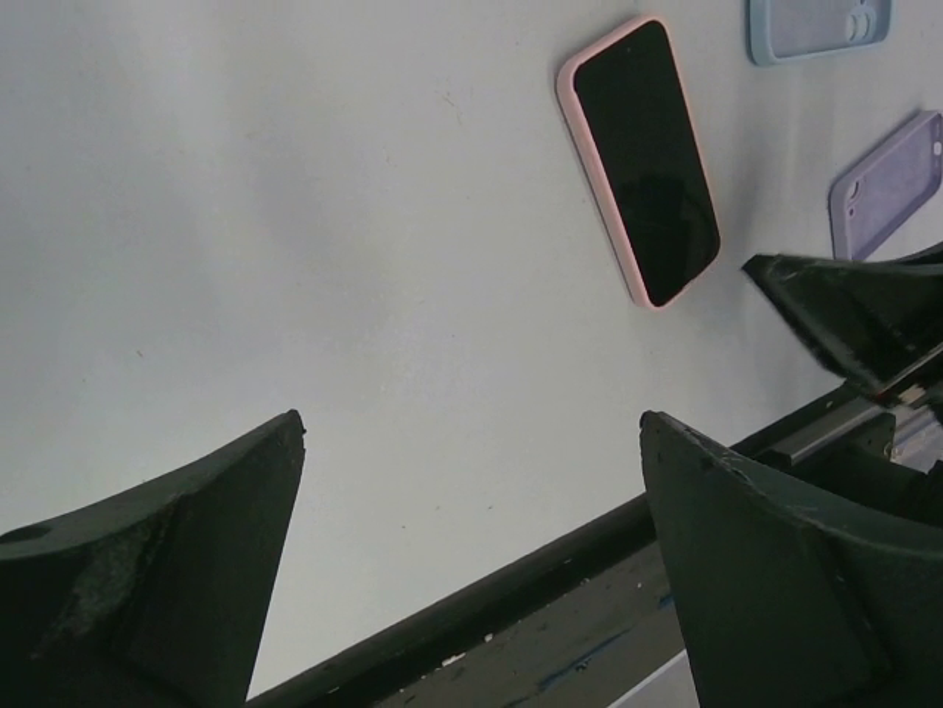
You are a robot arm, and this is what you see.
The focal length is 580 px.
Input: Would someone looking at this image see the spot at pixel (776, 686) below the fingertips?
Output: yes
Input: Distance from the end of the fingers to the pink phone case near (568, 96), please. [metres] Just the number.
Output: 0.201
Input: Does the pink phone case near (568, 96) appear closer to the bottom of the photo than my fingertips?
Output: no
